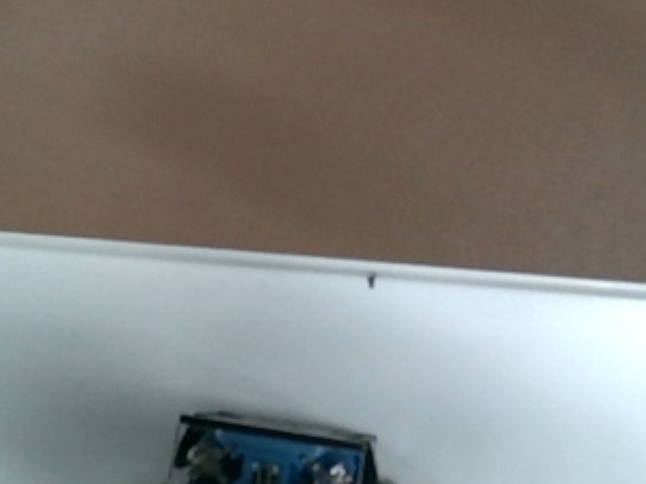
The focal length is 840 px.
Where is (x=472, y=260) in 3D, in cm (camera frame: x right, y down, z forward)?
(6.7, 0.8, 37.2)

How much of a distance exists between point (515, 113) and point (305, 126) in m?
0.096

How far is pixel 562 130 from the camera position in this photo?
37.2 centimetres

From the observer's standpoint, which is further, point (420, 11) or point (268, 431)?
point (420, 11)

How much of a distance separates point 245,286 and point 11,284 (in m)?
0.053

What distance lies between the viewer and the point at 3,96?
42.2 centimetres

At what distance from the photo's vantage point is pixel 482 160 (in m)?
0.377

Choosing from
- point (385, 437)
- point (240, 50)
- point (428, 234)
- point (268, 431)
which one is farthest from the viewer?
point (240, 50)

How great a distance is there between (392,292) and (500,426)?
35 millimetres

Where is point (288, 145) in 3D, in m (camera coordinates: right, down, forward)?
(-0.016, -0.045, 0.393)

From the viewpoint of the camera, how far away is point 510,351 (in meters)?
0.167

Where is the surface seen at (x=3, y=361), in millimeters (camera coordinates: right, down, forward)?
(-71, 27, 187)

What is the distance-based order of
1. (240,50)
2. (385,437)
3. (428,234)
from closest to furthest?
(385,437)
(428,234)
(240,50)

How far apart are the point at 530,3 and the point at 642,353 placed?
0.257 meters

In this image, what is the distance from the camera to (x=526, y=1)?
38.0 cm

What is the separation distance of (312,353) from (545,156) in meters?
0.230

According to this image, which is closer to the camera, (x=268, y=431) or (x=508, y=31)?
(x=268, y=431)

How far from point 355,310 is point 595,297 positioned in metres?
0.048

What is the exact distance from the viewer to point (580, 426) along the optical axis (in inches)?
6.52

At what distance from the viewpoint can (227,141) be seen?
0.399m

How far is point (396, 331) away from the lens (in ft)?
0.564

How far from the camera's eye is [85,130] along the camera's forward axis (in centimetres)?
41.2

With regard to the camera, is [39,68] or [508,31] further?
[39,68]
